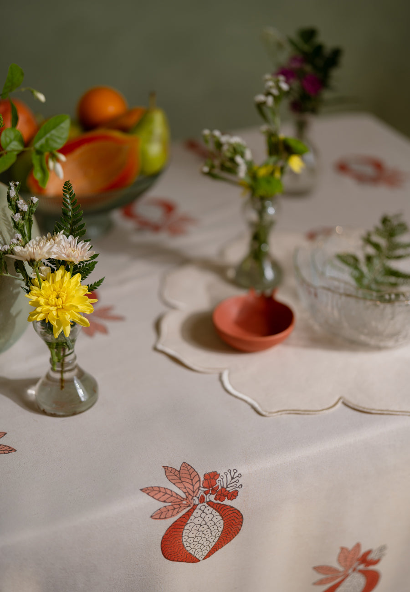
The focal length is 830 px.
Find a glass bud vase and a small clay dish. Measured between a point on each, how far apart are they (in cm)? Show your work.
Glass bud vase: pixel (259, 246), depth ≈ 110.4 cm
Small clay dish: pixel (253, 321), depth ≈ 103.2 cm
Gap across the image ≈ 9.8 cm
Depth gap = 110.4 - 103.2 = 7.2 cm
Total distance = √(gap across the image² + depth gap²) = √(9.8² + 7.2²) = 12.2 cm
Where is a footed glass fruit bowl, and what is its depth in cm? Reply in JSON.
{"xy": [92, 205], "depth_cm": 111.4}
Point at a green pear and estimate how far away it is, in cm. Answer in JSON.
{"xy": [153, 138], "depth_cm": 116.6}
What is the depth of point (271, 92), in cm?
103.6
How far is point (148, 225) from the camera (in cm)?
125.4
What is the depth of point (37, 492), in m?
0.839
